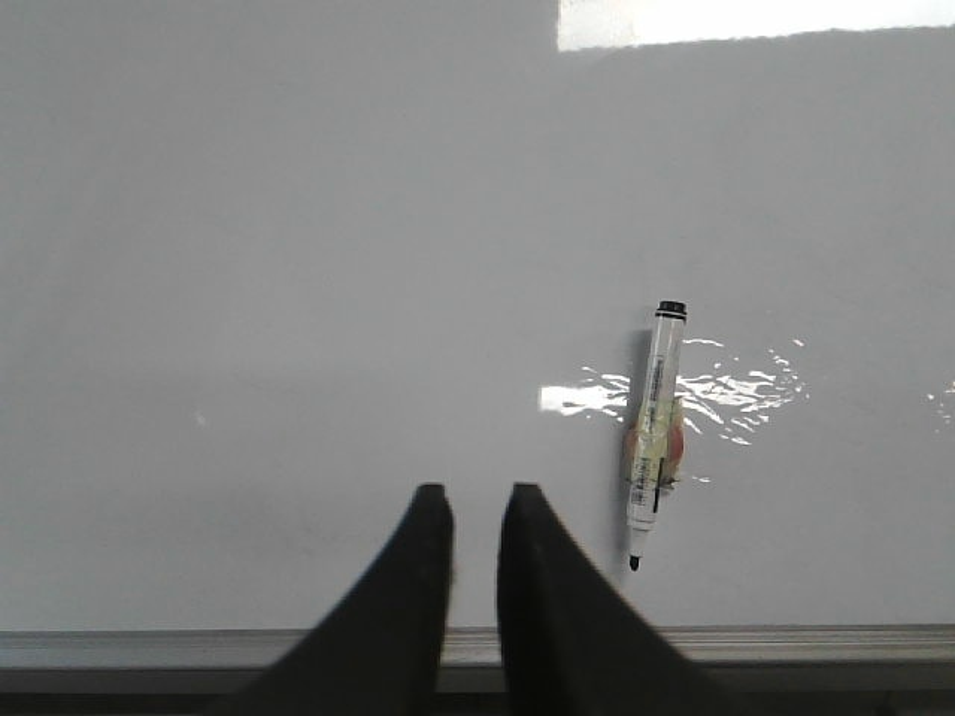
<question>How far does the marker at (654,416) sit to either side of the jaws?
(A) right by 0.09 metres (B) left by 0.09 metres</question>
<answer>(A) right by 0.09 metres</answer>
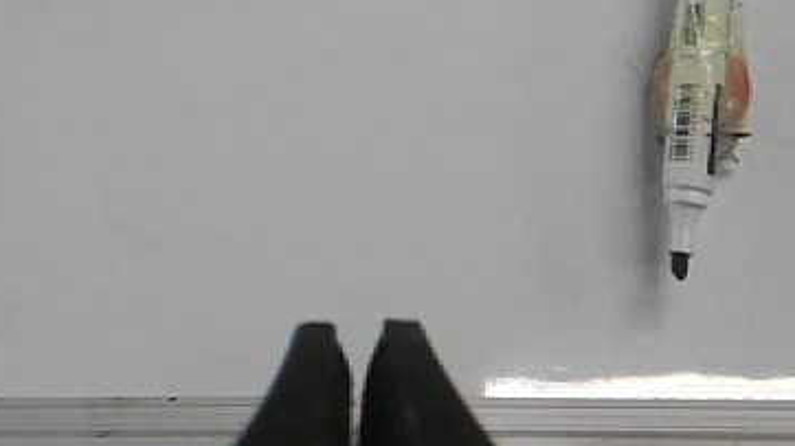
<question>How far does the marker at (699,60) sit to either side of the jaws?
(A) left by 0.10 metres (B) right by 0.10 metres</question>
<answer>(B) right by 0.10 metres</answer>
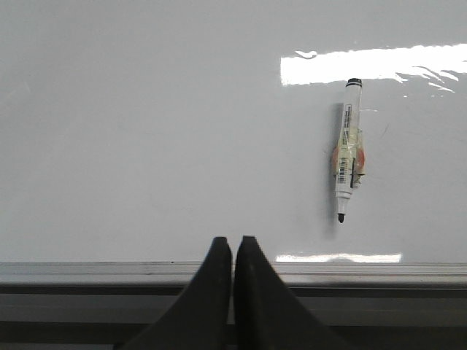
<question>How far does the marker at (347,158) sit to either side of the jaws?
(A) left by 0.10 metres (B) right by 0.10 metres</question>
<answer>(B) right by 0.10 metres</answer>
